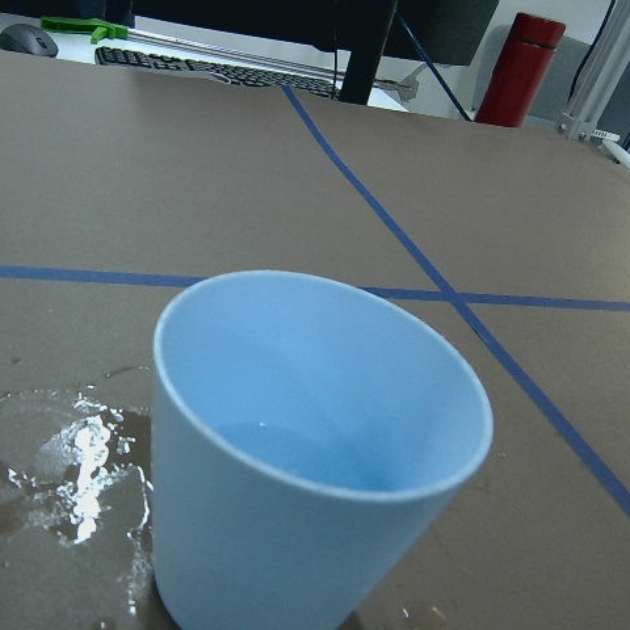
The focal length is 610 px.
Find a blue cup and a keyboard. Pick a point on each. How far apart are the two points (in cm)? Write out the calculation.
Blue cup: at (320, 420), depth ~ 18.3 cm
Keyboard: at (247, 72), depth ~ 106.8 cm
Gap in the image plane ~ 45.6 cm
Depth gap = 106.8 - 18.3 = 88.5 cm
Distance = sqrt(gap in the image plane**2 + depth gap**2) = sqrt(45.6**2 + 88.5**2) = 99.6 cm
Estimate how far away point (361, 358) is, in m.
0.170
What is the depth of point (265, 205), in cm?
41.1
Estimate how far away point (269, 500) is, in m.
0.108
